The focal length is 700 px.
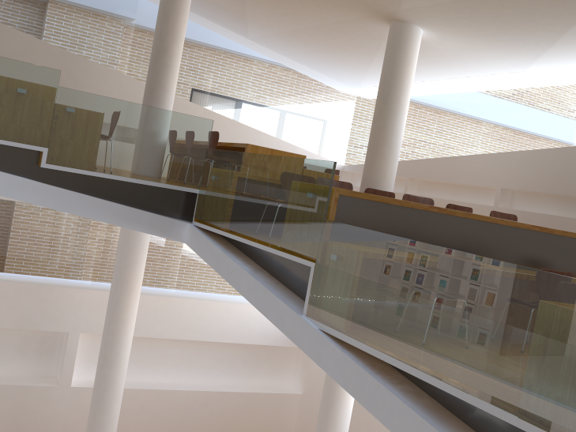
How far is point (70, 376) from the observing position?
1173 centimetres

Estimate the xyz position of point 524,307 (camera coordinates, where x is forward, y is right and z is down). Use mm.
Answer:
(3624, 1238, 480)

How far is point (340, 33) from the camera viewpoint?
33.5 ft

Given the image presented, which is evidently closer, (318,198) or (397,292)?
(397,292)

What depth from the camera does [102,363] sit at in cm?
1012

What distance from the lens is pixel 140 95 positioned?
11.7 meters

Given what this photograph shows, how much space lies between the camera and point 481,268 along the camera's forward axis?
3921 mm

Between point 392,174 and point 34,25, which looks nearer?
point 392,174

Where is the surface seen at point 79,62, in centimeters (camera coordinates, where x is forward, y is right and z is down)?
(1124, -330, -243)

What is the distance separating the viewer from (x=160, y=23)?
9929mm

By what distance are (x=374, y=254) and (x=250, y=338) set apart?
8.55 metres

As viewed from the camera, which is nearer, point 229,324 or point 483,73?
point 483,73

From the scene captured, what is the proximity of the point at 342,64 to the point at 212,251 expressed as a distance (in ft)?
19.6

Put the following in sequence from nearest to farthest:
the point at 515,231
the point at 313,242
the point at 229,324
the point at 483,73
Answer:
the point at 313,242, the point at 515,231, the point at 483,73, the point at 229,324

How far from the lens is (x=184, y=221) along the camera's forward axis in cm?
773

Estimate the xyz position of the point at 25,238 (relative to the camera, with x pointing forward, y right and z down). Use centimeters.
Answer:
(1143, -421, 36)

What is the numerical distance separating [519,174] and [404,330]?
540cm

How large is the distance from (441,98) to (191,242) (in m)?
5.47

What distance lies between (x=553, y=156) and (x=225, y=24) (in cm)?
605

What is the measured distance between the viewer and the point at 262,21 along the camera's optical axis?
36.0ft

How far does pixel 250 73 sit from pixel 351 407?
639cm

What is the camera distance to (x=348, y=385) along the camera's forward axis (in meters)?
4.79

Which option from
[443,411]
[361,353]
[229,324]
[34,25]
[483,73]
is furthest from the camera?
[229,324]
